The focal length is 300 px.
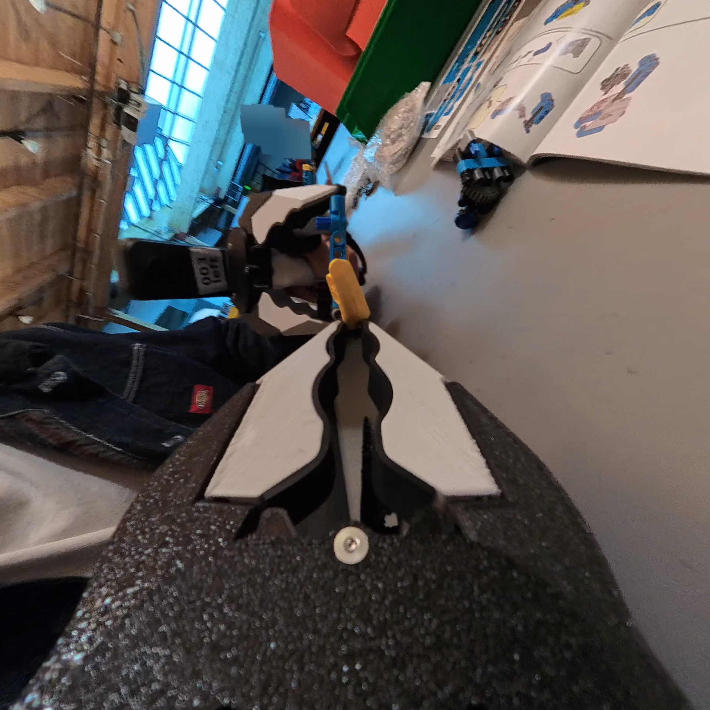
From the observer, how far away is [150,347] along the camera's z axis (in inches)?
15.89

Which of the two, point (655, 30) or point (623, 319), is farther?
point (655, 30)

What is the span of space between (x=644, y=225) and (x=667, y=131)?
4.0cm

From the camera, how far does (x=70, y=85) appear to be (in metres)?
3.224

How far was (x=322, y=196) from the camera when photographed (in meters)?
0.165

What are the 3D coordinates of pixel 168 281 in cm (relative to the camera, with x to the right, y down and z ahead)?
(-14.8, -5.8, 23.6)

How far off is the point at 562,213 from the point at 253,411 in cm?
18.9

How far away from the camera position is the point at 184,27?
4608 mm

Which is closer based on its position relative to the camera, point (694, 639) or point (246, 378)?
point (694, 639)

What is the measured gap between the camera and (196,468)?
69 millimetres

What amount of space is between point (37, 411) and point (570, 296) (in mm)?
446

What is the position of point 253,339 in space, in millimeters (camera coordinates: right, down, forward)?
(-145, -22, 425)

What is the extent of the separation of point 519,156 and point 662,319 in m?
0.150

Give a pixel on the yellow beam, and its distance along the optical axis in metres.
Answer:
(345, 292), 0.136 metres

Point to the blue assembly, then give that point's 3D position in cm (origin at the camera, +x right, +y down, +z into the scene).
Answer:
(337, 234), at (-0.9, -6.3, 15.5)

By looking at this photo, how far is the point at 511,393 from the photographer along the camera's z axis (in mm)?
149

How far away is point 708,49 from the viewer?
12.2cm

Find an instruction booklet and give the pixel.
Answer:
(614, 96)

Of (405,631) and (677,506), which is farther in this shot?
(677,506)

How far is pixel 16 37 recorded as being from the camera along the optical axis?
2.809m
